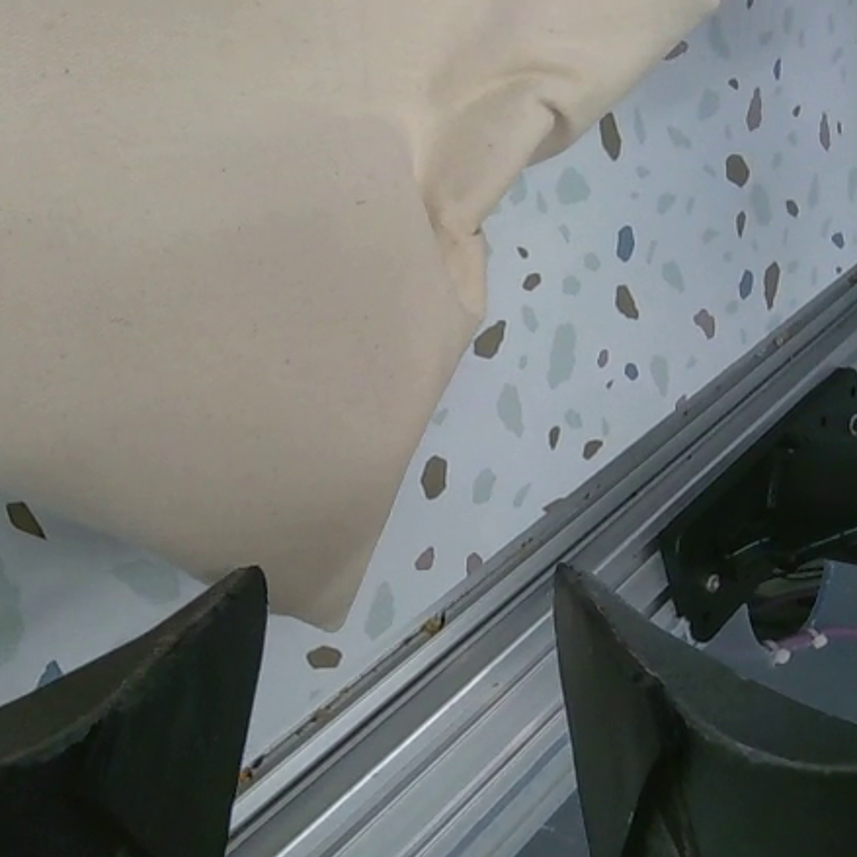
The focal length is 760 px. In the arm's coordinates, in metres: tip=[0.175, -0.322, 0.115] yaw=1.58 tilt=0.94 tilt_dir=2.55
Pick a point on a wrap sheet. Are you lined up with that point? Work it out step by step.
Wrap sheet: at (153, 244)
Spot straight below the gripper: (305, 536)
Gap right in the image ≈ -0.035 m
Gap up in the image ≈ 0.064 m
Image right, in the arm's axes = (cos(yaw), sin(yaw)) = (cos(1.58), sin(1.58)) = (-0.009, 1.000)
Image up, in the arm's axes = (-sin(yaw), cos(yaw)) = (-1.000, -0.009)
Move = gap right × image right + gap up × image up = -0.035 × (-0.009, 1.000) + 0.064 × (-1.000, -0.009) = (-0.064, -0.036) m
Target = tip + move = (0.175, -0.322) + (-0.064, -0.036) = (0.111, -0.358) m
Distance to move = √((-0.064)² + (-0.036)²) = 0.073 m
Lined up (within 0.02 m)? 0.073 ≥ 0.02, so no
